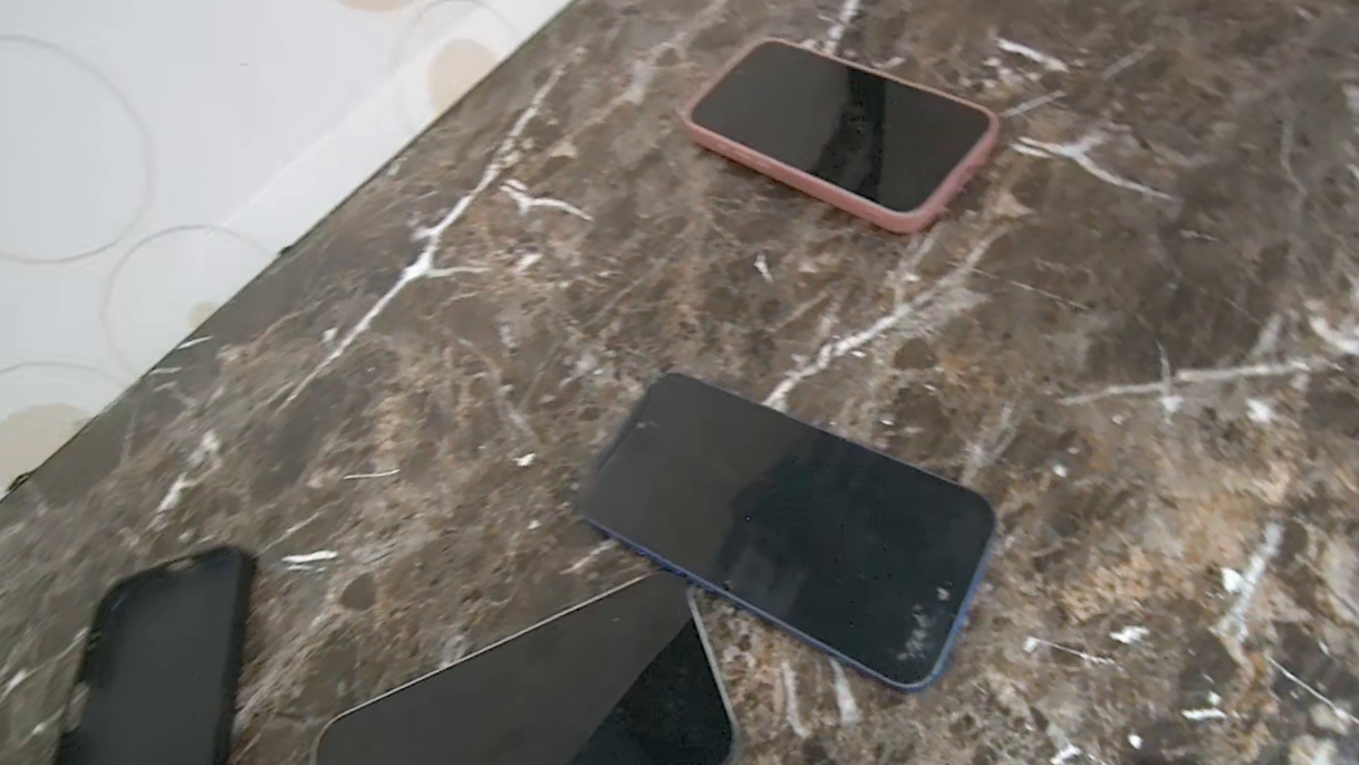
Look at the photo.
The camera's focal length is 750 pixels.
- Planning a pinch grasp: is the blue phone @ (791, 526) narrower than the 20 centimetres finger gap? Reply YES or NO.
- YES
- Do you think the empty black case @ (131, 763) or the pink case @ (845, 130) is closer to the camera? Use a full sentence.
- The empty black case @ (131, 763) and the pink case @ (845, 130) differ in depth, and the closer of them is the empty black case.
- Work out how far the empty black case @ (131, 763) is from the silver-edged phone @ (516, 763). Use a full sentence.
- A straight line from the empty black case @ (131, 763) to the silver-edged phone @ (516, 763) would be 16.9 centimetres long.
- Figure out the length of the blue phone @ (791, 526). Use a full sentence.
- The overall length of the blue phone @ (791, 526) works out to 14.5 centimetres.
